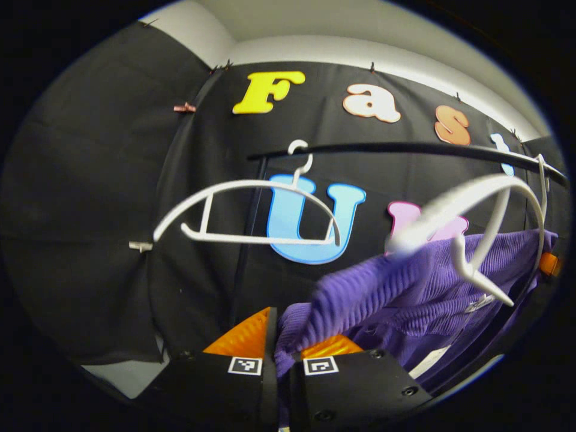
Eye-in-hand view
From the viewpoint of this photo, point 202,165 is 673 millimeters away.
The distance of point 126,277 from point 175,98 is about 930 millimeters.
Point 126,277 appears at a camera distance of 571 millimeters.
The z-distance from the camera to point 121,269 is 546 millimeters.
